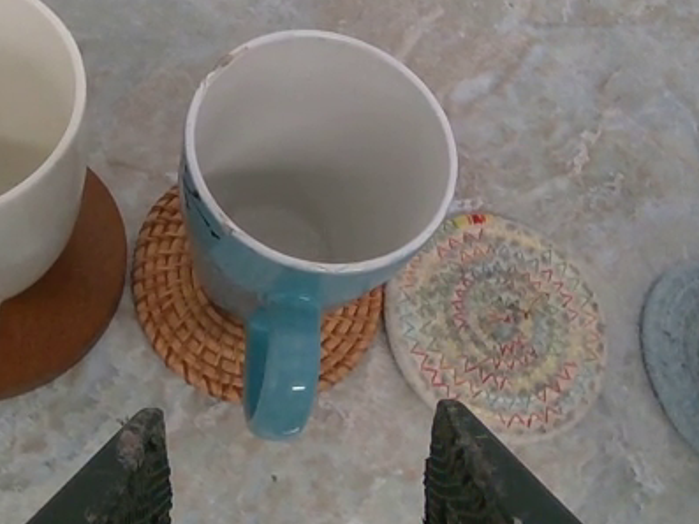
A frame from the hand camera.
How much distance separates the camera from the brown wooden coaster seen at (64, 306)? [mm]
256 mm

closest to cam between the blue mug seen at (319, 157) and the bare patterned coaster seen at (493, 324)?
the blue mug

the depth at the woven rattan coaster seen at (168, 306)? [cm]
27.3 cm

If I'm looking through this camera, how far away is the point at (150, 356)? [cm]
27.1 cm

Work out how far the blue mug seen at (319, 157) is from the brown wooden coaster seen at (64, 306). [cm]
11.2 cm

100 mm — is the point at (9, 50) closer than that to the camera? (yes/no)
no

